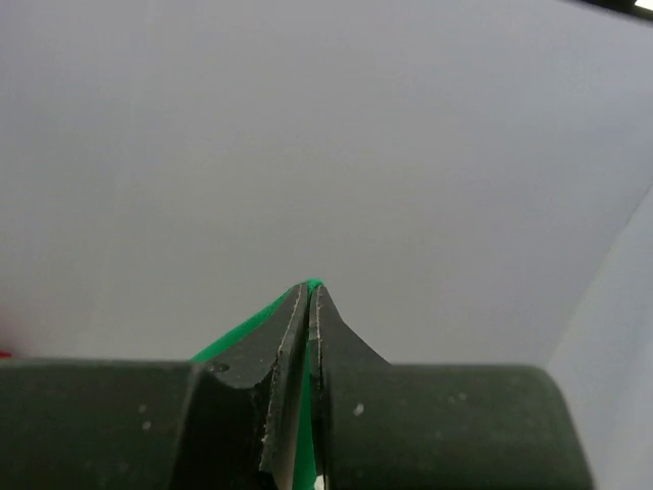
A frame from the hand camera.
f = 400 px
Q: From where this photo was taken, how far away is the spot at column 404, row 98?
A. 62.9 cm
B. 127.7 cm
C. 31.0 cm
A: A. 62.9 cm
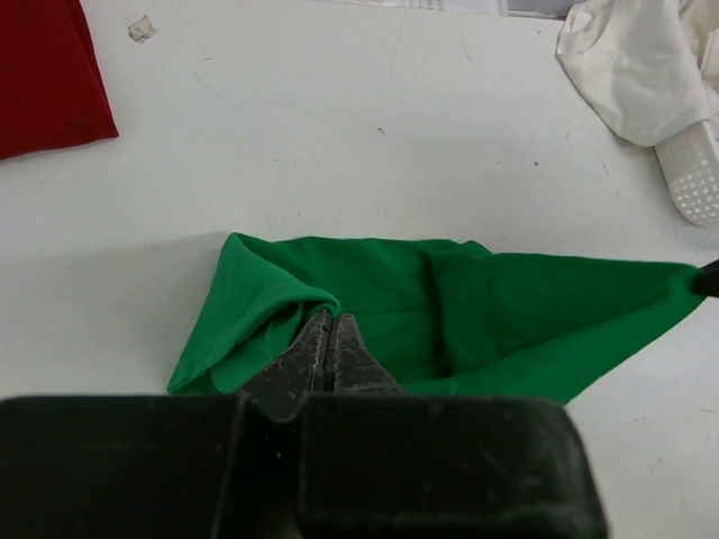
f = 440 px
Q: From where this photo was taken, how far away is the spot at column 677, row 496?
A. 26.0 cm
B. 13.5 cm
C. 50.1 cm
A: C. 50.1 cm
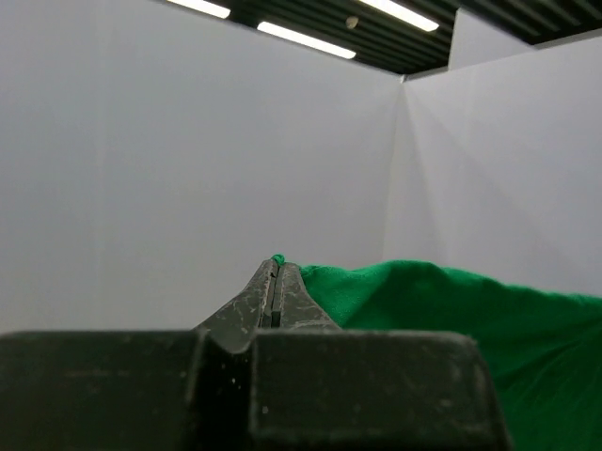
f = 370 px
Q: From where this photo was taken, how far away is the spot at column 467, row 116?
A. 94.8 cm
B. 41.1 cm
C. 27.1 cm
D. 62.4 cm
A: A. 94.8 cm
